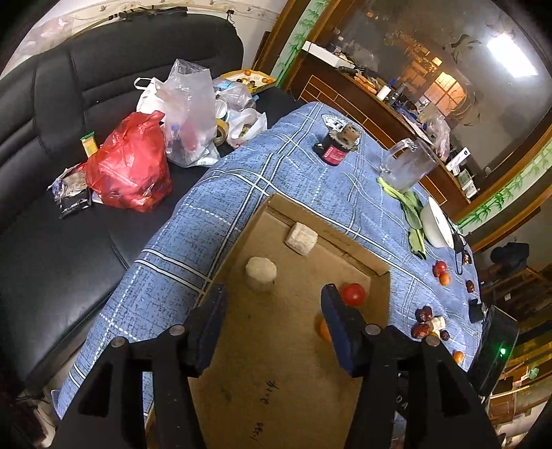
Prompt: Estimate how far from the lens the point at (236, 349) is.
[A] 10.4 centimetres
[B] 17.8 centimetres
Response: [B] 17.8 centimetres

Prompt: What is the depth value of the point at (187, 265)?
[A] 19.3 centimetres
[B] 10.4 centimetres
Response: [A] 19.3 centimetres

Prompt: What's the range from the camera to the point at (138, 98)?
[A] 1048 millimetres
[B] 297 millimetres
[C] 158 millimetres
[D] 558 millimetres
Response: [D] 558 millimetres

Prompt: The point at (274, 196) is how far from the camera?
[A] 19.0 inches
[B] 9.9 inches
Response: [B] 9.9 inches

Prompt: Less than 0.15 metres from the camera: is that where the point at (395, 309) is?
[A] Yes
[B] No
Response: [B] No

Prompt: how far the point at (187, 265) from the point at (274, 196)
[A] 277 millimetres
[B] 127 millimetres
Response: [B] 127 millimetres

